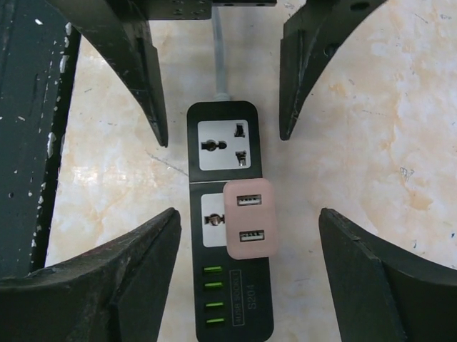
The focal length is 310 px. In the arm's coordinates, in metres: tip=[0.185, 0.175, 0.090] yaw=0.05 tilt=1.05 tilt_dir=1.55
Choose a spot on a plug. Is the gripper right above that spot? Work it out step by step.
Plug: pixel (251, 229)
Spot straight below the gripper: (249, 216)
Error right in the picture ≈ 0.001 m
Error up in the picture ≈ -0.007 m
Picture right, in the arm's axes = (cos(yaw), sin(yaw)) = (cos(0.05), sin(0.05)) = (0.999, 0.050)
Picture up, in the arm's axes = (-sin(yaw), cos(yaw)) = (-0.050, 0.999)
Move = error right · picture right + error up · picture up = 0.001 · (0.999, 0.050) + (-0.007) · (-0.050, 0.999) = (0.001, -0.007) m
New position = tip + move = (0.185, 0.175) + (0.001, -0.007) = (0.186, 0.168) m
Length of the move = √(0.001² + (-0.007)²) = 0.007 m
Lined up (within 0.02 m)? 0.007 < 0.02, so yes
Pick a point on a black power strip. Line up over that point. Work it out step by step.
Black power strip: pixel (233, 288)
Spot straight below the gripper: (249, 216)
Error right in the picture ≈ -0.005 m
Error up in the picture ≈ -0.044 m
Picture right, in the arm's axes = (cos(yaw), sin(yaw)) = (cos(0.05), sin(0.05)) = (0.999, 0.050)
Picture up, in the arm's axes = (-sin(yaw), cos(yaw)) = (-0.050, 0.999)
Move = error right · picture right + error up · picture up = -0.005 · (0.999, 0.050) + (-0.044) · (-0.050, 0.999) = (-0.003, -0.044) m
New position = tip + move = (0.185, 0.175) + (-0.003, -0.044) = (0.182, 0.131) m
Length of the move = √((-0.003)² + (-0.044)²) = 0.044 m
Lined up before the move (within 0.02 m)? 0.044 ≥ 0.02, so no
